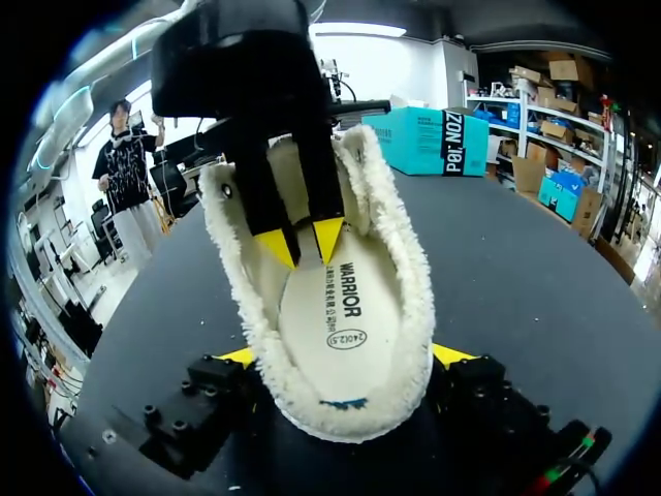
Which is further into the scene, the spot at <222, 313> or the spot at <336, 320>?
spot at <222, 313>

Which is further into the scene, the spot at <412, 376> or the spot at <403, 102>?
spot at <403, 102>

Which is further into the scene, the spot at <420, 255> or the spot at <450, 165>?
spot at <450, 165>

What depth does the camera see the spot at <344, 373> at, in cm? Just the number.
7.7

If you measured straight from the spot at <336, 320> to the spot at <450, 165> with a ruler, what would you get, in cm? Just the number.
44.3

